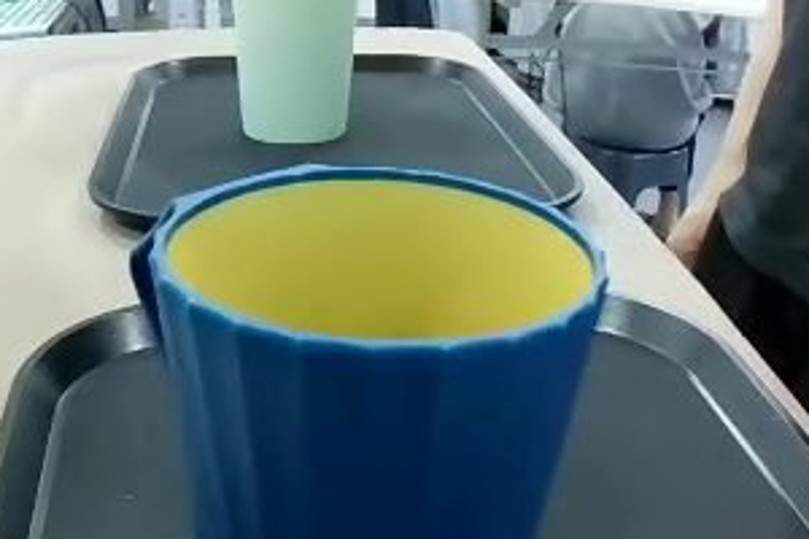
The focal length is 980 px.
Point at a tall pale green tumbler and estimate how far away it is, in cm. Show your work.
Pixel: (295, 4)
Edges: (235, 12), (357, 12)
Size in the image = 357 - 235 = 122 px
Real size: about 7.2 cm
Depth = focal length * real size / size in the image = 980 * 7.2 / 122 = 57.8 cm
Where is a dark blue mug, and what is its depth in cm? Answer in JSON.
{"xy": [373, 462], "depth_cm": 15.2}
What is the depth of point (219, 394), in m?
0.157
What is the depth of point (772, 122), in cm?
44.4
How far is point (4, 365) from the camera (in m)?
0.372
